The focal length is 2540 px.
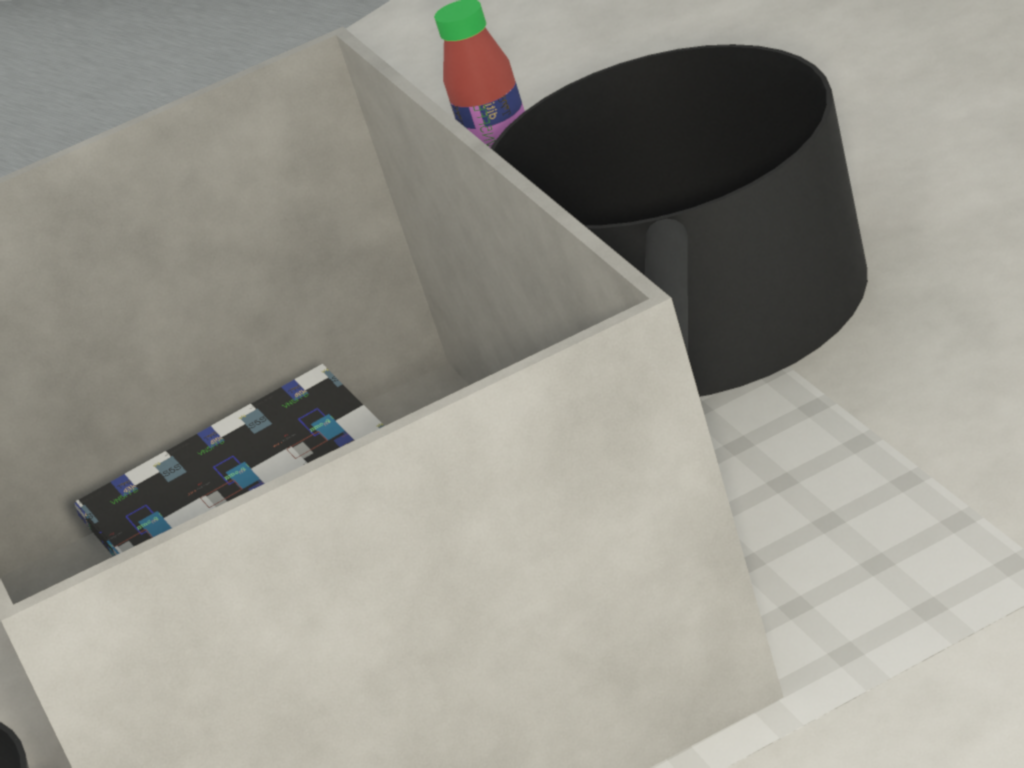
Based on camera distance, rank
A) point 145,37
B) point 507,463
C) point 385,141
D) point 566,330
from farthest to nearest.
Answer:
point 145,37 → point 385,141 → point 566,330 → point 507,463

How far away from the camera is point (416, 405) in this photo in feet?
4.775

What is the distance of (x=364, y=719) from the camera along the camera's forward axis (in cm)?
107.3

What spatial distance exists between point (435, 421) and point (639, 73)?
0.520m

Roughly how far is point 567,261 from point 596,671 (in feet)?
0.605

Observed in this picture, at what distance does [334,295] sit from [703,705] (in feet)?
1.305

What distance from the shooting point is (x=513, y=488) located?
1.055 metres

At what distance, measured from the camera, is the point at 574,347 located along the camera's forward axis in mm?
1039

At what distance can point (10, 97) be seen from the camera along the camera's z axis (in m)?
4.448

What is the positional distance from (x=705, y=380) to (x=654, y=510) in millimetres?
301

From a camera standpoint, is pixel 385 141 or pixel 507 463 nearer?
pixel 507 463

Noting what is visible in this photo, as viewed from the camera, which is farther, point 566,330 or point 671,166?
point 671,166

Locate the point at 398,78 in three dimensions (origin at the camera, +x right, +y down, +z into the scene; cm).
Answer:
(-5.8, -15.7, 130.4)

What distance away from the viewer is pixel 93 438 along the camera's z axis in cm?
141.3

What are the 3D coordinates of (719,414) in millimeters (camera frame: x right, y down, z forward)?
(112, 16, 1369)

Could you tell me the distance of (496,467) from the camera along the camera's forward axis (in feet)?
3.438

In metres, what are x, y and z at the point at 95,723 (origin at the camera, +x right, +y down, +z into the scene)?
(-0.167, 0.136, 1.020)

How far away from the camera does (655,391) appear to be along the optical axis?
106.4 centimetres

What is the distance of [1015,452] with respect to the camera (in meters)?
1.270

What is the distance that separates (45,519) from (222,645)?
1.372ft

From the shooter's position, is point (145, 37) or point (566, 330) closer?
point (566, 330)

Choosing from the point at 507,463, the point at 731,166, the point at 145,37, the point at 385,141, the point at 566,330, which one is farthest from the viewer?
the point at 145,37

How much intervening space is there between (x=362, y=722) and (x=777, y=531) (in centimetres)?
28.5
